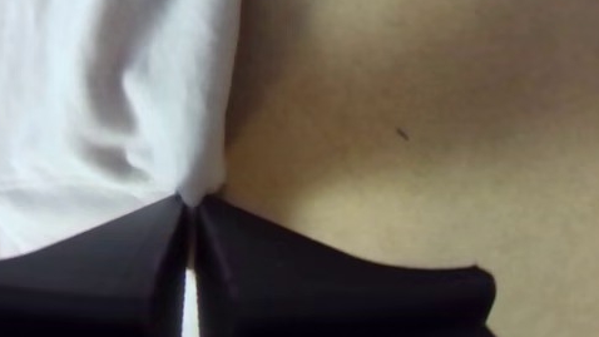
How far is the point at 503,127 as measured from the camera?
101 mm

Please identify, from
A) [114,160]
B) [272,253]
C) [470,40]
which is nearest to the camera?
[272,253]

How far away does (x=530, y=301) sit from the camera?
11.7cm

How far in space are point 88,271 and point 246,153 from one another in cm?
6.7

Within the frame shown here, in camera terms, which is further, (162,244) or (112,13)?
(112,13)

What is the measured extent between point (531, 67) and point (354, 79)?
0.047m

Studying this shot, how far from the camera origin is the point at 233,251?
66 mm

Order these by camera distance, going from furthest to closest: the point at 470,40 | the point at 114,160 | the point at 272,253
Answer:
the point at 114,160, the point at 470,40, the point at 272,253

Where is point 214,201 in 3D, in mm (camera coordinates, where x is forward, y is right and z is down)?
(101, -20, 8)

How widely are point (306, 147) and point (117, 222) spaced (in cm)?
5.3

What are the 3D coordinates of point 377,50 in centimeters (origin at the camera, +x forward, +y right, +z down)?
(10.0, 2.0, -2.7)

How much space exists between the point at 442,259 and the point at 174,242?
0.078m

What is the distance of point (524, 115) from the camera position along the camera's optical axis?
0.099 meters

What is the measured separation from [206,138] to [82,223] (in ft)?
0.193

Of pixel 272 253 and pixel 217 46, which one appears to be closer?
pixel 272 253

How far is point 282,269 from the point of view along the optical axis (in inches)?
2.28

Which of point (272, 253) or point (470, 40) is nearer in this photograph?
point (272, 253)

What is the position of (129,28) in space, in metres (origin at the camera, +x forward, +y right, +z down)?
(0.101, -0.043, -0.036)

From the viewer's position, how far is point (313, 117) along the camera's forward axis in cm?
10.9

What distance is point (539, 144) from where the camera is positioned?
0.101m

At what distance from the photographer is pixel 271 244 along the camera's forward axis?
0.069 m

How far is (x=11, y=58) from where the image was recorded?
115 millimetres

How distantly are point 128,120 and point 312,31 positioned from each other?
0.056m
